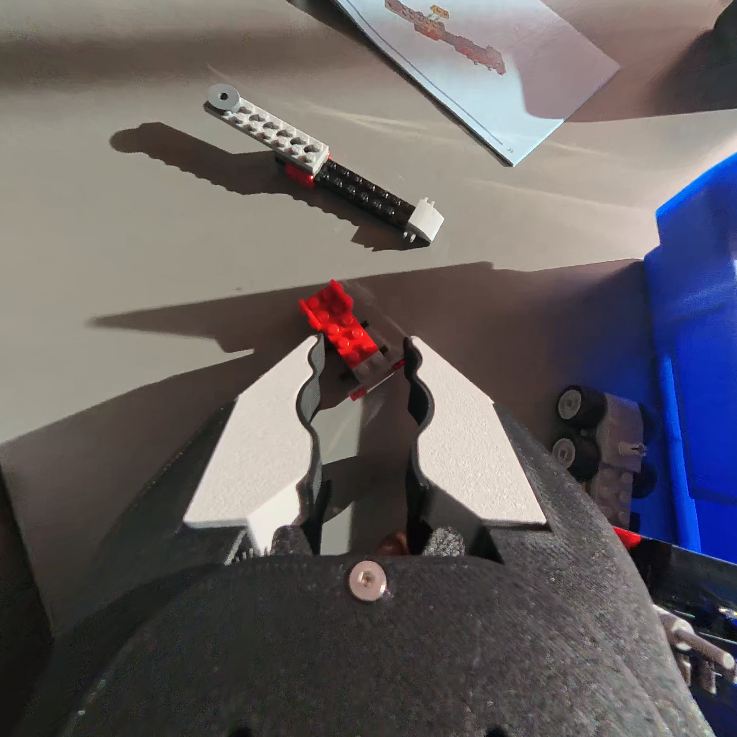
The segment joining the spot at 22,541 and the long lego beam at 319,163 has a length of 215 mm.
In the real scene, the spot at 52,88 and the grey table at 119,247 are separated by 106 mm, point to point.
The grey table at 119,247 lies at roughly 155 mm from the camera.
From the lens, the spot at 22,541 is about 126 mm away.
The vector from the spot at 139,691 to the spot at 553,379 has a length of 180 mm.
